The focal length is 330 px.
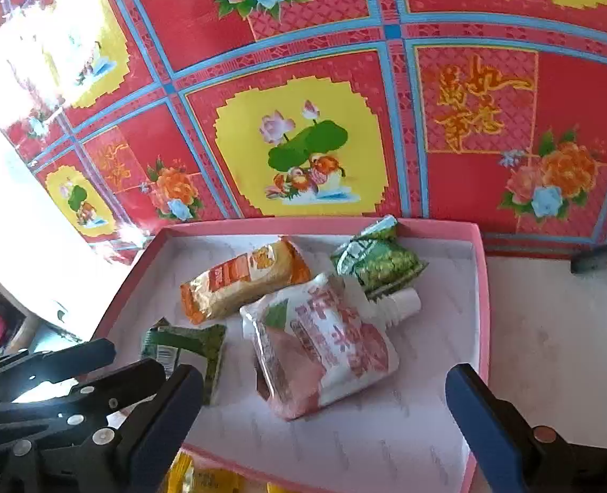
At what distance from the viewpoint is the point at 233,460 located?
0.518ft

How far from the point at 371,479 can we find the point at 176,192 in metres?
0.258

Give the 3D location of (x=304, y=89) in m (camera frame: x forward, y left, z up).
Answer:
(0.173, 0.001, 0.091)

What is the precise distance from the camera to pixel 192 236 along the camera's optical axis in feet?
0.978

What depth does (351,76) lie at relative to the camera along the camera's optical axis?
6.25 inches

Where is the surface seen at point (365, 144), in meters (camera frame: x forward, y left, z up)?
(0.188, -0.036, 0.062)

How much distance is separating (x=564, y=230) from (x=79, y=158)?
1.400 feet

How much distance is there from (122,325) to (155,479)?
0.742ft

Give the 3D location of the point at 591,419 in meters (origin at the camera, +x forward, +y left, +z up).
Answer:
(0.107, -0.158, -0.092)

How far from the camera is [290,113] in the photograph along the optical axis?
187 millimetres

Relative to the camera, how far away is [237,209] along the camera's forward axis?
0.263 m

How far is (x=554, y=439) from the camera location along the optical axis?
0.053 metres

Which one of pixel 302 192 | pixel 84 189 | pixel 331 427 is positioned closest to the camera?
pixel 331 427

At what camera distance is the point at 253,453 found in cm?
15.8

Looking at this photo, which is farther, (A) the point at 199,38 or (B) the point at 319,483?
(A) the point at 199,38

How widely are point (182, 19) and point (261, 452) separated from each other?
0.258 metres

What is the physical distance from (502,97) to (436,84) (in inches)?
1.43

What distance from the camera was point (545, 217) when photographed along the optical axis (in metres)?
0.174

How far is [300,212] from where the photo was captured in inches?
9.67

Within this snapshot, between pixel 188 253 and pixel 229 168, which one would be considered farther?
pixel 188 253

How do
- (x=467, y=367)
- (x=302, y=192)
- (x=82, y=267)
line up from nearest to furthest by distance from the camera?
1. (x=467, y=367)
2. (x=302, y=192)
3. (x=82, y=267)

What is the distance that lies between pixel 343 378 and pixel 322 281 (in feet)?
0.184

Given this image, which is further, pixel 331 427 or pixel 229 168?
pixel 229 168
